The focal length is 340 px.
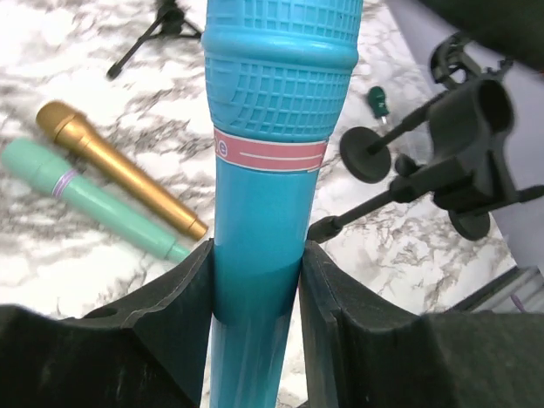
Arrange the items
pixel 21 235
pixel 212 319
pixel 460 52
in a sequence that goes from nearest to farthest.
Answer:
pixel 212 319 → pixel 21 235 → pixel 460 52

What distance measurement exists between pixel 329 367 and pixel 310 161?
0.184 feet

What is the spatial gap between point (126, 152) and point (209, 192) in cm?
11.9

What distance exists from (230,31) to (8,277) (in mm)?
396

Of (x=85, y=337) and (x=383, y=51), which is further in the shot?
(x=383, y=51)

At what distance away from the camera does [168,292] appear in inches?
3.45

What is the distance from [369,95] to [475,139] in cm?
49.7

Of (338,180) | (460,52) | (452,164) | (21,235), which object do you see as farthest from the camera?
(338,180)

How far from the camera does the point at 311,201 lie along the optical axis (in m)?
0.114

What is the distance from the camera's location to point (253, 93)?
0.086m

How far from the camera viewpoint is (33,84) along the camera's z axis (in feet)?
1.403

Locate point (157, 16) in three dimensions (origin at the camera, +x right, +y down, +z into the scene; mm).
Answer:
(-158, -259, 470)

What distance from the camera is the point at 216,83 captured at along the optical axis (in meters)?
0.090

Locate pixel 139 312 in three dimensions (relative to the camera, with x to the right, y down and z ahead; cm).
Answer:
(-2.5, 2.1, 6.5)

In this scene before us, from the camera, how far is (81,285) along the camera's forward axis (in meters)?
0.377

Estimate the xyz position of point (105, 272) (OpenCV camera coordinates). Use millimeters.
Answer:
(-191, 79, 392)

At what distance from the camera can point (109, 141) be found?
1.453 ft

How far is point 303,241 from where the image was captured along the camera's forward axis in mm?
122

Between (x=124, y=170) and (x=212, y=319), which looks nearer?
(x=212, y=319)

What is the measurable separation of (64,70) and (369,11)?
26.38 inches

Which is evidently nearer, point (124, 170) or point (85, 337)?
point (85, 337)

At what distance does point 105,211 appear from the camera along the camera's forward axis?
384mm

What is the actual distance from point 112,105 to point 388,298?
1.643 ft
